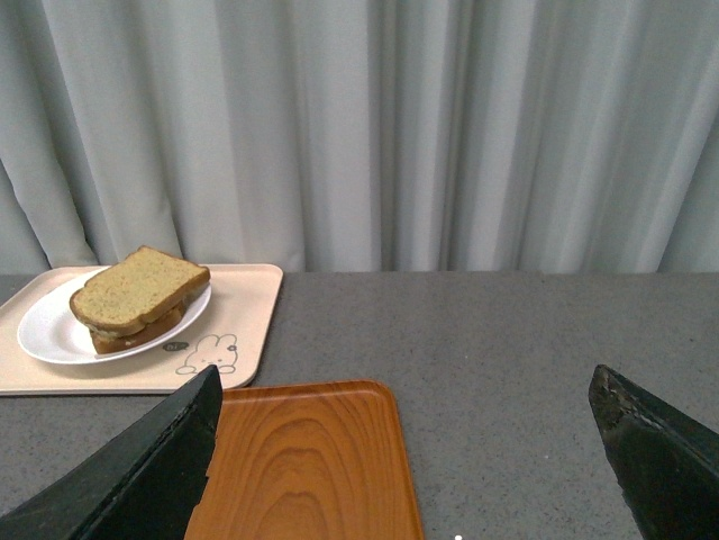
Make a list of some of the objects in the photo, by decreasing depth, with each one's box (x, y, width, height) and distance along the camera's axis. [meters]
1. gray curtain: [0, 0, 719, 273]; 0.614 m
2. beige tray: [0, 264, 283, 131]; 0.600 m
3. white plate: [17, 269, 194, 95]; 0.574 m
4. sandwich: [70, 246, 140, 108]; 0.517 m
5. brown wooden board: [185, 380, 239, 160]; 0.408 m

